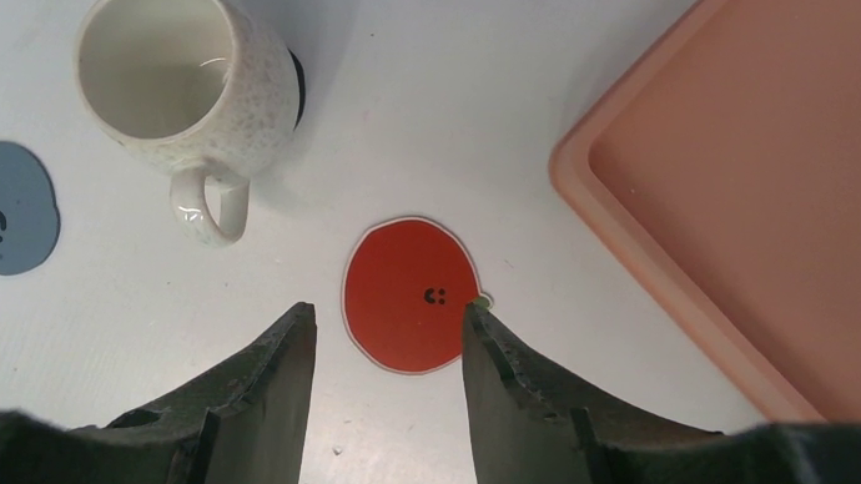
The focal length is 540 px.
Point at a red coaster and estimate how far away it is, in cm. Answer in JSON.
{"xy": [411, 283], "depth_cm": 30.7}
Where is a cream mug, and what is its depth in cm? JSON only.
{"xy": [186, 70], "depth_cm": 30.4}
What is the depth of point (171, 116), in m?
0.305
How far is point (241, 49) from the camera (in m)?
0.232
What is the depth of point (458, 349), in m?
0.304
